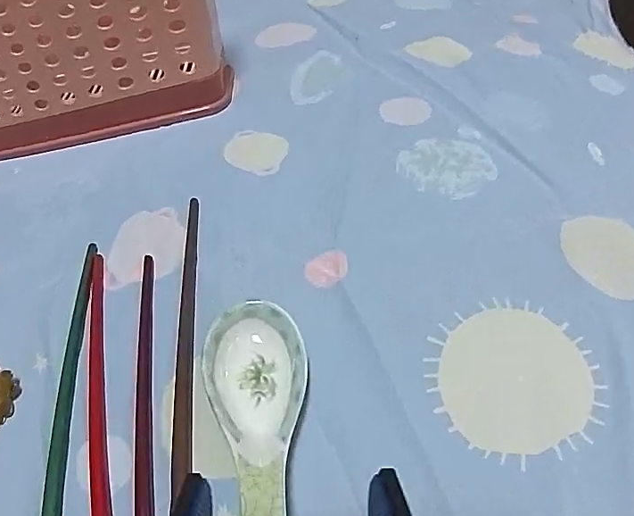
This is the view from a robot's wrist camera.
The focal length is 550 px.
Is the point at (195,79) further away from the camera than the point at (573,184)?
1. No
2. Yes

2

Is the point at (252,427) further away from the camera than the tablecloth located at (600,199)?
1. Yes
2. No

2

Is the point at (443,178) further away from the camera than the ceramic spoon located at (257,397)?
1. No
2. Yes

2

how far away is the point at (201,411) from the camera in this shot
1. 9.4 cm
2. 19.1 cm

2

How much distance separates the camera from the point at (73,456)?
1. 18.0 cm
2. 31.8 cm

1

